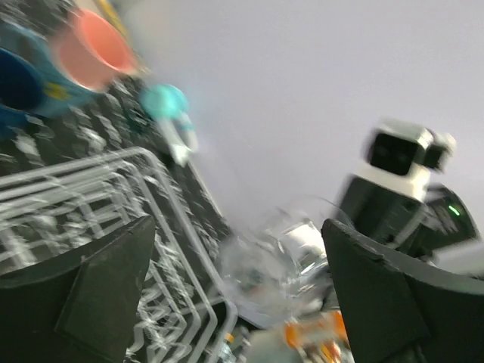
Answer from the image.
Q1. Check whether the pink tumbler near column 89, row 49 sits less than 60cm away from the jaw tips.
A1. yes

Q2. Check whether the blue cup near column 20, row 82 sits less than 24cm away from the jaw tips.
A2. no

